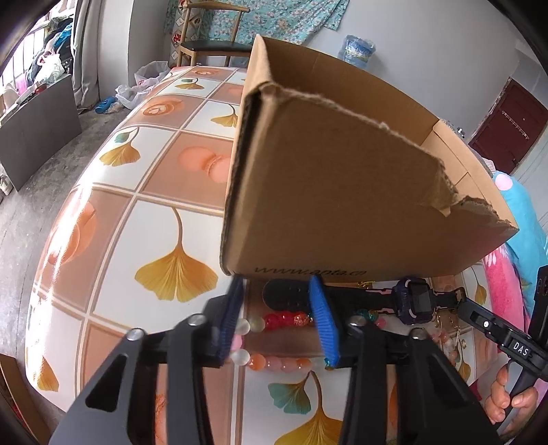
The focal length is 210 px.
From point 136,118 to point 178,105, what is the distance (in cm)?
6.0

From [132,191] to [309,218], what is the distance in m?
0.143

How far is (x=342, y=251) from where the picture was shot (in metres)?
0.099

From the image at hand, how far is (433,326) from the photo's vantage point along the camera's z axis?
14.5 centimetres

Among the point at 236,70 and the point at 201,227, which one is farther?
the point at 236,70

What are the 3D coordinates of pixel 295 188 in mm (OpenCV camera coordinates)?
(6, -12, 61)

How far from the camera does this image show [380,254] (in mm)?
106

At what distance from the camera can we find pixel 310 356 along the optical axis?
11.2 cm

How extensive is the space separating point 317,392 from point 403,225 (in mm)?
108

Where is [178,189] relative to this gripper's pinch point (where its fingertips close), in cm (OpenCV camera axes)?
(-7.6, -6.8, 2.2)

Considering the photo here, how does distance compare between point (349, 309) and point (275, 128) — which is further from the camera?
point (349, 309)

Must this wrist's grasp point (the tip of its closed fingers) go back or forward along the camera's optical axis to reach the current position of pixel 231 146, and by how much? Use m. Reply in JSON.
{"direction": "forward", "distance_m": 0.070}

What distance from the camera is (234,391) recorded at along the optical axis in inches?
3.52

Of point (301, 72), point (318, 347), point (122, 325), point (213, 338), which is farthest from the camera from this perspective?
point (301, 72)

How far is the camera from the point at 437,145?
0.233m

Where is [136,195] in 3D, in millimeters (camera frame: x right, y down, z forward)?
(-107, -27, 137)

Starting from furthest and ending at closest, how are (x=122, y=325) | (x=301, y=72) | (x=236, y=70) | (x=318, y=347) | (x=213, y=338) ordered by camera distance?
(x=236, y=70) > (x=301, y=72) > (x=318, y=347) > (x=122, y=325) > (x=213, y=338)

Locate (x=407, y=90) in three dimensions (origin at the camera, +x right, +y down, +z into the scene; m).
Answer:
(1.340, -1.405, 1.447)

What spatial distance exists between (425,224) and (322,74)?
21.8 cm

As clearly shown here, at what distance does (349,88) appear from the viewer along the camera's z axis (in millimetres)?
208

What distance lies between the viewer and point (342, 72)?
0.191 meters

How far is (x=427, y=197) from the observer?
0.063 meters

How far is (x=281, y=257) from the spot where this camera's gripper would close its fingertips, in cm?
3.6

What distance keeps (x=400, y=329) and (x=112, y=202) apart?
25.2 cm

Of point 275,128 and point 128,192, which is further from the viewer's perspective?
point 128,192

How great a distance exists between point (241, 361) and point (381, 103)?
1.042 ft

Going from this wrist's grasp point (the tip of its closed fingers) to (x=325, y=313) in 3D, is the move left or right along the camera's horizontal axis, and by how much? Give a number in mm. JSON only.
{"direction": "right", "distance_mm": 23}
